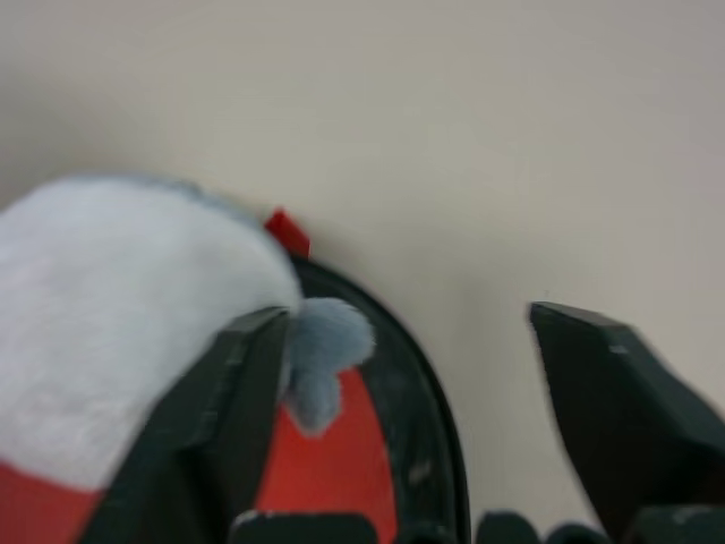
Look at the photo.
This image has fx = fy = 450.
Q1. Answer this for the image: point [70, 307] closer to the camera than point [369, 447]?
A1. yes

Q2. distance camera point [569, 380]
Report lengths in inches. Roughly is fine. Digits only.
A2. 3

Q3. Estimate how far from the lens point [68, 294] is. Report lengths in inches. Roughly is fine. Digits only.
A3. 4

Q4. What's the distance from my viewpoint to point [597, 346]? Report lengths in inches. Roughly is fine. Digits only.
A4. 3

Q5. Estimate, in the real 3D scene, the distance from point [369, 447] to point [70, 307]. Report lengths in inches. Roughly is fine. Digits only.
A5. 5

Q6. distance point [597, 346] and point [129, 410]
Report lengths in inches. Roughly is fine. Digits only.
A6. 4

